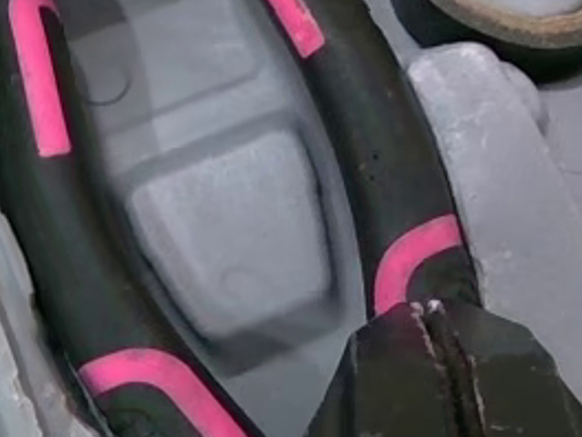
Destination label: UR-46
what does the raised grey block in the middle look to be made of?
It looks like moulded plastic, though it could be painted metal.

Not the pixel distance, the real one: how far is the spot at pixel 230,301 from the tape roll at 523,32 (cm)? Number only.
5.4

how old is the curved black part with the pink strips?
Can't tell from the photo.

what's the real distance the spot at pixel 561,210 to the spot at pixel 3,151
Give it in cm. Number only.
7.3

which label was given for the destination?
UR-46

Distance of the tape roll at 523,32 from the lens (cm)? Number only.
11.9

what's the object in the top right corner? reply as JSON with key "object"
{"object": "roll of black tape"}

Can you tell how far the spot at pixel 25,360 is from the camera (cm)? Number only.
10.5

